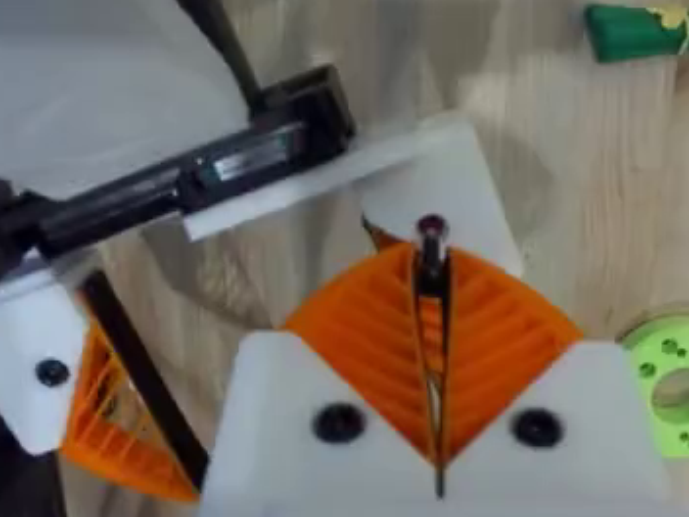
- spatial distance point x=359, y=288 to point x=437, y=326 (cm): 2.1
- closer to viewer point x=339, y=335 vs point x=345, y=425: point x=345, y=425
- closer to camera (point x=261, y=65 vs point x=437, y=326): point x=437, y=326
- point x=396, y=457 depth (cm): 13.2
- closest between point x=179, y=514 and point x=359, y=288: point x=359, y=288
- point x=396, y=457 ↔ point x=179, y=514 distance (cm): 38.4
